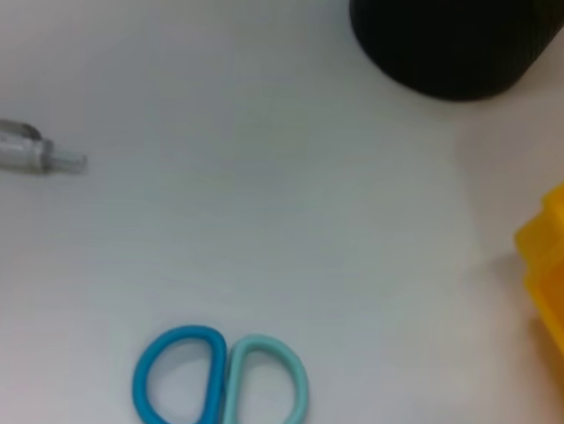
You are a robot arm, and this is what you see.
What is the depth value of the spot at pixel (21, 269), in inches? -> Its depth is about 8.7 in.
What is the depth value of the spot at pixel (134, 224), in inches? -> Its depth is about 9.1 in.
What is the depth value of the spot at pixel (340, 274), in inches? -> Its depth is about 9.3 in.
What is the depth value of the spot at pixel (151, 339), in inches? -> Its depth is about 8.6 in.
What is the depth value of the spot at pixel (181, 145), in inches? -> Its depth is about 9.7 in.
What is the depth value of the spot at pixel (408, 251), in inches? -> Its depth is about 9.5 in.
